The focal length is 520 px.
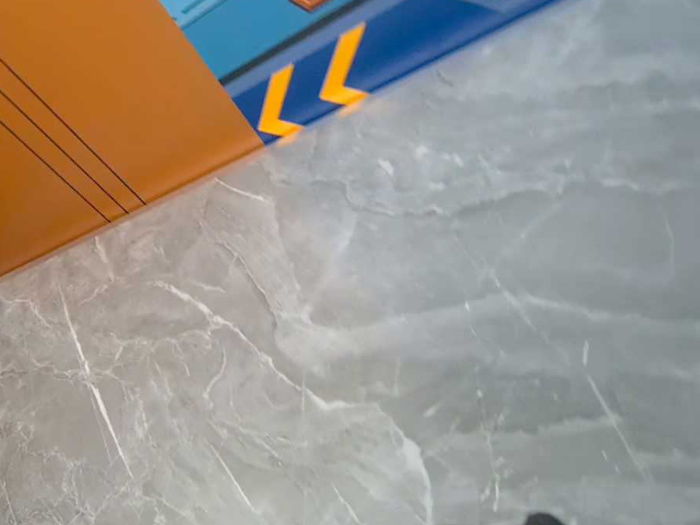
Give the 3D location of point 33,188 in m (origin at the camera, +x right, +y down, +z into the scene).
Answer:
(-0.442, -0.096, 0.662)

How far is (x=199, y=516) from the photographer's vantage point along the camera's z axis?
34.9cm

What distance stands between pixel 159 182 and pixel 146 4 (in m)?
0.23

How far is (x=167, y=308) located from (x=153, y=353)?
47 mm

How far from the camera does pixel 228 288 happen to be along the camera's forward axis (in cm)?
47.2

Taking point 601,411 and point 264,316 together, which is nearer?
point 601,411

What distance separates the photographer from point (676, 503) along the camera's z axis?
9.91 inches

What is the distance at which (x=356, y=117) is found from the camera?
1.729 feet

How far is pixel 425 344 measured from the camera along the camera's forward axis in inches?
13.72

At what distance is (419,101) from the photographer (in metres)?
0.49

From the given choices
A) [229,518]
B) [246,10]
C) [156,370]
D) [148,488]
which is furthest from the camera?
[246,10]

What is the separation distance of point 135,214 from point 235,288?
314 mm

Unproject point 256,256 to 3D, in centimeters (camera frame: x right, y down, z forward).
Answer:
(-9.1, -0.6, 47.9)

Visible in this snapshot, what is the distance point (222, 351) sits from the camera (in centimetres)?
42.8

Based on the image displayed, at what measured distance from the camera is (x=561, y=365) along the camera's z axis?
305 millimetres

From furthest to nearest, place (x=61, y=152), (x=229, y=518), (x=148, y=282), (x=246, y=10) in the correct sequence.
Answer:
(x=61, y=152), (x=148, y=282), (x=246, y=10), (x=229, y=518)

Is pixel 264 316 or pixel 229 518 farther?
pixel 264 316

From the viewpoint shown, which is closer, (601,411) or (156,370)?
(601,411)

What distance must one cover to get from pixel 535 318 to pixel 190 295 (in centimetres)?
31.0

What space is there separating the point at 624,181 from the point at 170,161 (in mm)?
491

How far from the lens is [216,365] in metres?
0.42

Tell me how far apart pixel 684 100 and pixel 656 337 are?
15.9 centimetres

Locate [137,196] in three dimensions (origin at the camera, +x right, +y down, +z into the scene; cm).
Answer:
(-29.5, -8.5, 67.8)
